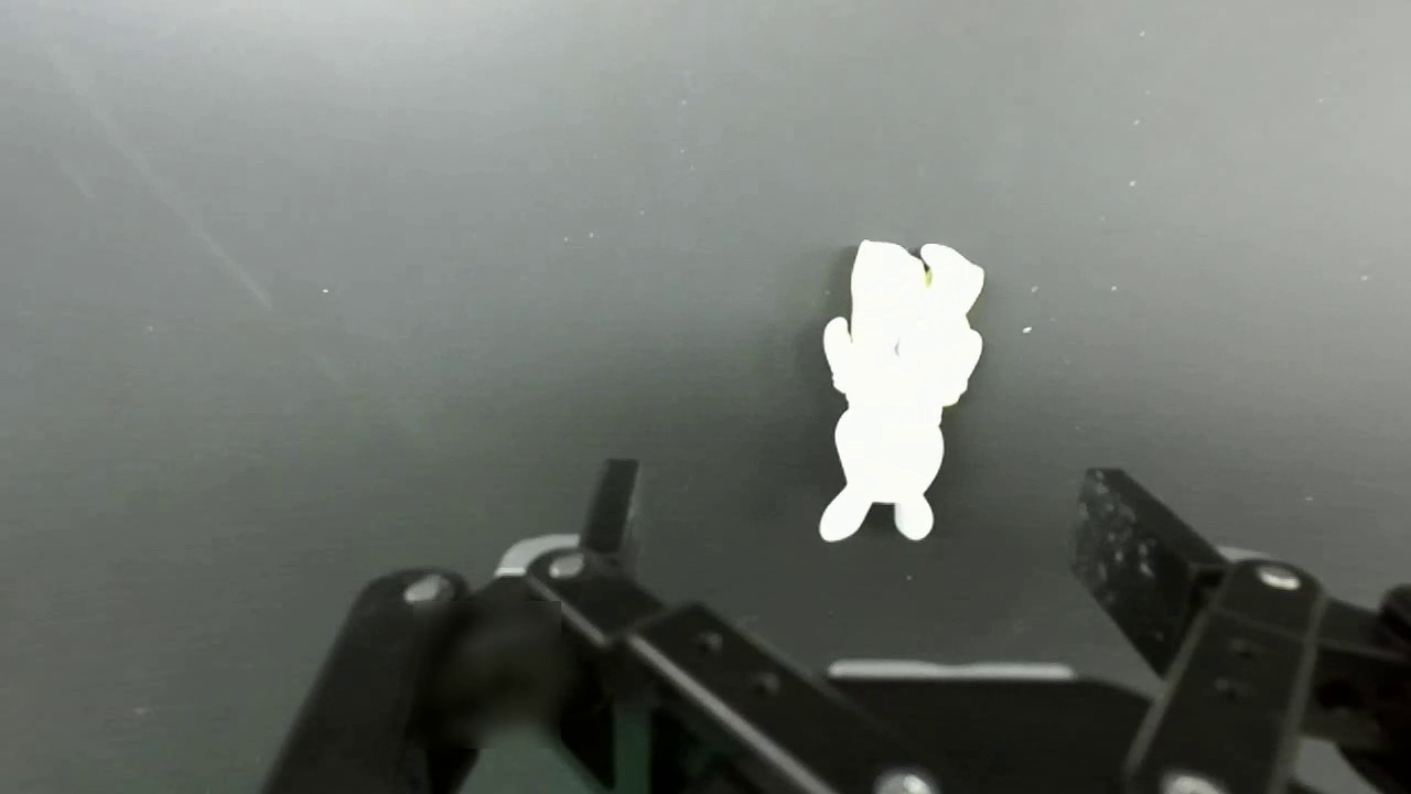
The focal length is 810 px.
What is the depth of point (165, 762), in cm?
34.4
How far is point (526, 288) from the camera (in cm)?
27.5
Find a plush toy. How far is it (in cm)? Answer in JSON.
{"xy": [898, 386], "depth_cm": 25.5}
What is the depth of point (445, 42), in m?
0.256
